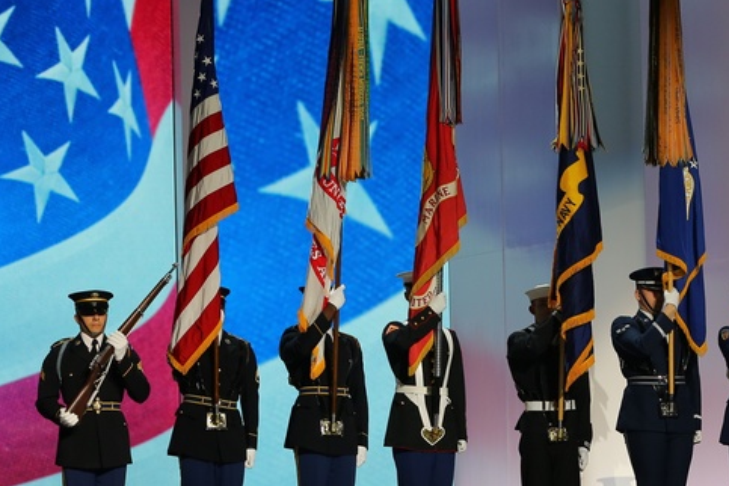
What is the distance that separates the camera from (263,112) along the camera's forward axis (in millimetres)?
26310

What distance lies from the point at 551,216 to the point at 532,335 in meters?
2.66

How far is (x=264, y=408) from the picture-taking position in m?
26.0

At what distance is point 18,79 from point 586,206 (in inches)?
247

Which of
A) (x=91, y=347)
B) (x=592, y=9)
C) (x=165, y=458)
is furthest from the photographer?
(x=165, y=458)

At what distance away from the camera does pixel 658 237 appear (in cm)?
1915

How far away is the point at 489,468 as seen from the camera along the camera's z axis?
72.7 ft

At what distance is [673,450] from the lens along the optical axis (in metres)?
18.4

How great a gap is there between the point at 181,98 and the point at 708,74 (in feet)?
15.1

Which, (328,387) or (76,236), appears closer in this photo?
(328,387)

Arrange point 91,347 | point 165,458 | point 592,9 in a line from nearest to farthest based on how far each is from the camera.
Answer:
1. point 91,347
2. point 592,9
3. point 165,458

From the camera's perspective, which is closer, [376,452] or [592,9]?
[592,9]

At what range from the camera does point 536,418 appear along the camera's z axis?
747 inches

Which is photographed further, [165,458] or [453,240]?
[165,458]

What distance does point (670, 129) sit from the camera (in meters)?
18.9

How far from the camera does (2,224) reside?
2423 centimetres

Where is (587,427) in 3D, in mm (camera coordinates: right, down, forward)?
(1019, 844, 18913)

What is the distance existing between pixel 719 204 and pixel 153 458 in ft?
15.1

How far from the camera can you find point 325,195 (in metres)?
18.5

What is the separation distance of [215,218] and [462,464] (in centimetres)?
462

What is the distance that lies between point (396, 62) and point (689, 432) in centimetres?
864

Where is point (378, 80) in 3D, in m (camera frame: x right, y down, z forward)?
(0.09, -1.04, 26.61)

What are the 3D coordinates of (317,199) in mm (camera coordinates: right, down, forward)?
(-208, -191, 18481)
